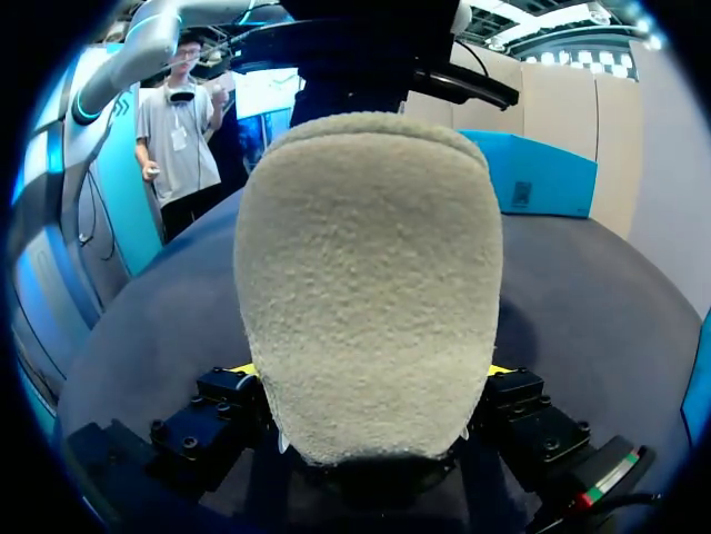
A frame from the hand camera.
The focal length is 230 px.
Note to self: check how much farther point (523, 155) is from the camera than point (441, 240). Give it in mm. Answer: 243 millimetres
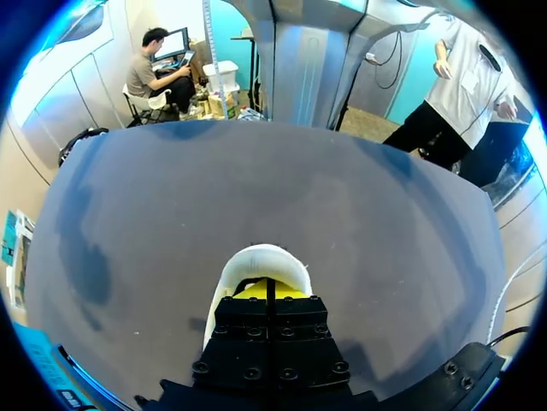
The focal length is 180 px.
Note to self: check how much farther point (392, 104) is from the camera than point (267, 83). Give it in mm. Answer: 1038 millimetres
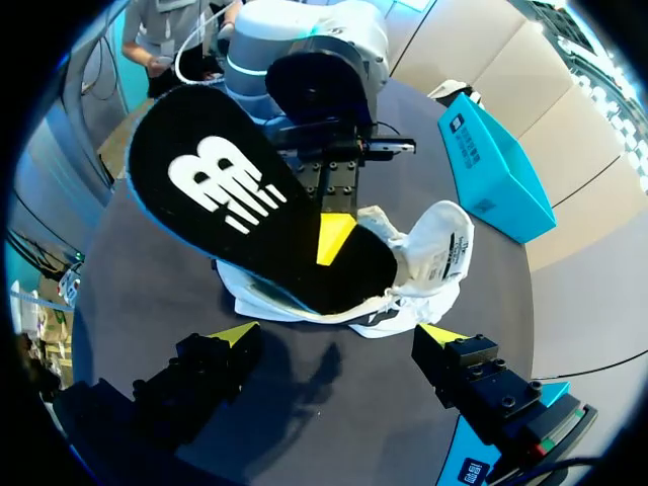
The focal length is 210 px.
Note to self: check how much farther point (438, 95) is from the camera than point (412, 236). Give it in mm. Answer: 1062 millimetres
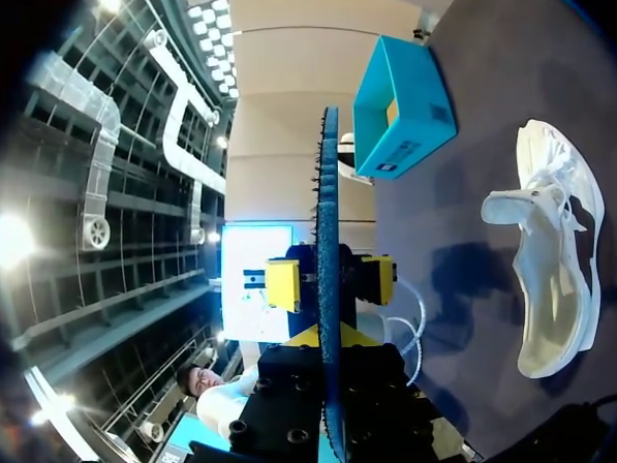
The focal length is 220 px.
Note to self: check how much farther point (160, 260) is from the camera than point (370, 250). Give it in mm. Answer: 2855 millimetres
